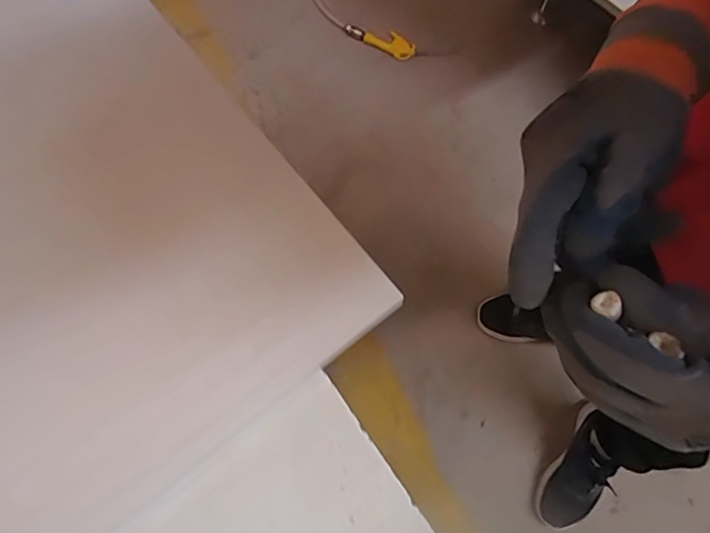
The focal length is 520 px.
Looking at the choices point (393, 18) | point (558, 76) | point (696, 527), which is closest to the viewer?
point (696, 527)

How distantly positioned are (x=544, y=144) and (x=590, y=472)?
0.831 metres

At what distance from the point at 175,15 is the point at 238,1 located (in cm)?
17.0

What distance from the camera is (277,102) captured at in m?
1.293

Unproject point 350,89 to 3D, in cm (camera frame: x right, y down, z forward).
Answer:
(-0.9, -44.6, 131.6)

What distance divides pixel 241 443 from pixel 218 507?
3.5 cm

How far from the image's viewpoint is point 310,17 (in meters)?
1.393

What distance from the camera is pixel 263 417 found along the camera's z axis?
0.305 metres

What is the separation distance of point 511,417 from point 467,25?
3.264ft

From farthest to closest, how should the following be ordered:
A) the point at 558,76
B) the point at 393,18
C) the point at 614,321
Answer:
the point at 393,18, the point at 558,76, the point at 614,321

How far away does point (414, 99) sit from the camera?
130.6cm

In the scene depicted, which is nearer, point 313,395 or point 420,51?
point 313,395

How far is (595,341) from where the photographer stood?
231 millimetres

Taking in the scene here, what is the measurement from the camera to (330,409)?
1.002ft

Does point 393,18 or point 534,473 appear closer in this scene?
point 534,473

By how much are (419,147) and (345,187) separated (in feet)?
0.691

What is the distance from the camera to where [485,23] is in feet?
4.447

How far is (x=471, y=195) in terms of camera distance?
1193mm

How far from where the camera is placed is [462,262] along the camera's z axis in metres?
1.119

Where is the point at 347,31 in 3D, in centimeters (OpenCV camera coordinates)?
(-2.0, -61.2, 135.9)

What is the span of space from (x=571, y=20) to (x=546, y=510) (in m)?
1.138

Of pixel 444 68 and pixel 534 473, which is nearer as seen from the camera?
pixel 534 473

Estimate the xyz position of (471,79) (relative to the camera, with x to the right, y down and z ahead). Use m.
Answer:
(0.299, -0.477, 1.314)
